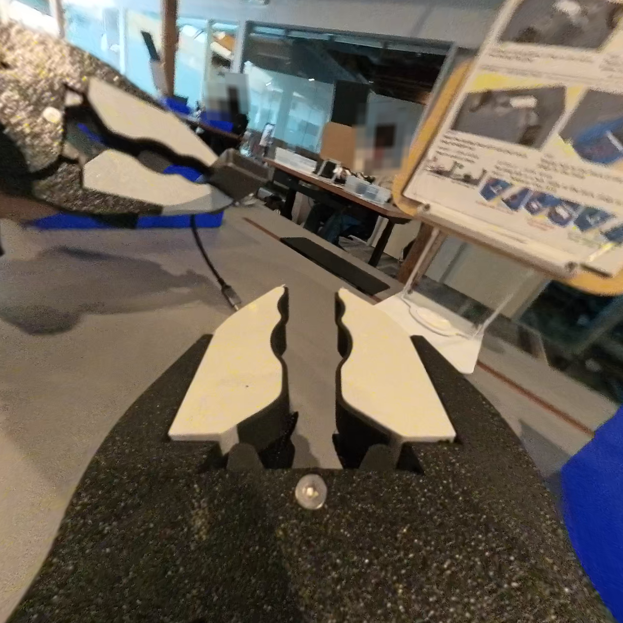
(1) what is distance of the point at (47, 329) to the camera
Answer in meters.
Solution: 0.204 meters
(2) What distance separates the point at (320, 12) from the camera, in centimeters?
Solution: 373.7 centimeters
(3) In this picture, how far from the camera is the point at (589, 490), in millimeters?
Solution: 204 millimeters
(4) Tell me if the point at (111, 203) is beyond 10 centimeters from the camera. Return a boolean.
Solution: true
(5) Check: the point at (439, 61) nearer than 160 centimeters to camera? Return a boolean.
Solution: false
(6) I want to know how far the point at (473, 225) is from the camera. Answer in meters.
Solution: 0.364 meters
